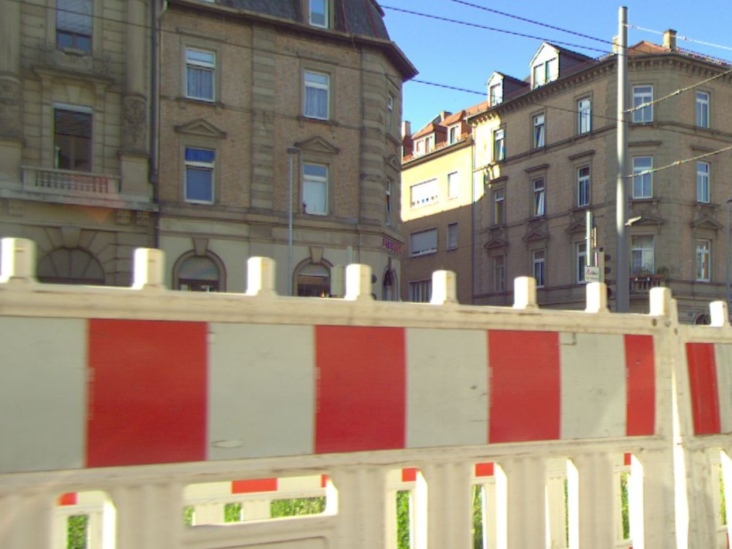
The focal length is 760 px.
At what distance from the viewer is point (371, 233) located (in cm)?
3014

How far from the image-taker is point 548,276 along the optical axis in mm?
40429

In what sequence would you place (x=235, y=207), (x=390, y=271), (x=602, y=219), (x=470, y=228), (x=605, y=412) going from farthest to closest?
1. (x=470, y=228)
2. (x=602, y=219)
3. (x=390, y=271)
4. (x=235, y=207)
5. (x=605, y=412)

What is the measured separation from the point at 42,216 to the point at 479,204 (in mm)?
26191

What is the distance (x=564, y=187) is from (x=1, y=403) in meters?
32.6

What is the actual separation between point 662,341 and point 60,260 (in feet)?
83.9

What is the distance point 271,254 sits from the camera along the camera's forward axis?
28853mm

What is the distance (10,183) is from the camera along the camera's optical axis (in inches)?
1009

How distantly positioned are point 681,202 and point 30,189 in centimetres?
2758

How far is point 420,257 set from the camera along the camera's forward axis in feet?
169

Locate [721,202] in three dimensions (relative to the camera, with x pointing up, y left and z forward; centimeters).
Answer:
(367, -1814, 3702)

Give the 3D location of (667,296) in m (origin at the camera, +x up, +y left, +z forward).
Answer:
(-0.94, -14.62, 35.28)

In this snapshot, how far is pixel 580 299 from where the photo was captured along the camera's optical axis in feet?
125

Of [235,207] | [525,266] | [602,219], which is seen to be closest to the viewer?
[235,207]

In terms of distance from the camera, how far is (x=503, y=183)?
44257 millimetres

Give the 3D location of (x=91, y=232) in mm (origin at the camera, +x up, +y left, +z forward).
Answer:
(1242, 8711, 26935)

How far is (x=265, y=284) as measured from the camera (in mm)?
28576

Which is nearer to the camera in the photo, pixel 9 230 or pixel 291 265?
pixel 9 230

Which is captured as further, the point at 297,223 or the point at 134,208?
the point at 297,223

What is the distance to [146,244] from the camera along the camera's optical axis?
27.4 m

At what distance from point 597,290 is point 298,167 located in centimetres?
1604

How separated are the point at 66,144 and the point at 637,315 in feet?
85.6

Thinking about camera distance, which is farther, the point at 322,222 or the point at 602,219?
the point at 602,219
